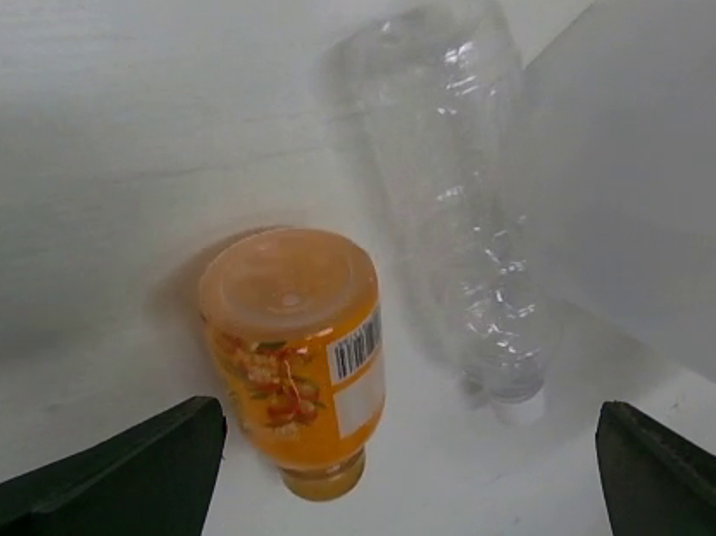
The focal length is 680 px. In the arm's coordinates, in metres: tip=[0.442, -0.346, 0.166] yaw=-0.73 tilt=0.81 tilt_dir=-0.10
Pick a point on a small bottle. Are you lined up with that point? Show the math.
Small bottle: pixel (288, 297)
Where the gripper would land if lowered straight down: (163, 254)
Gap right in the picture ≈ 0.022 m
Gap up in the picture ≈ -0.006 m
Picture right, in the arm's axes = (cos(yaw), sin(yaw)) = (cos(-0.73), sin(-0.73)) = (0.745, -0.667)
Picture up, in the arm's axes = (-sin(yaw), cos(yaw)) = (0.667, 0.745)
Move = gap right · picture right + gap up · picture up = 0.022 · (0.745, -0.667) + (-0.006) · (0.667, 0.745) = (0.012, -0.019) m
Target = tip + move = (0.442, -0.346) + (0.012, -0.019) = (0.454, -0.365) m
Distance to move = √(0.012² + (-0.019)²) = 0.022 m
Lined up (within 0.02 m)? 0.022 ≥ 0.02, so no
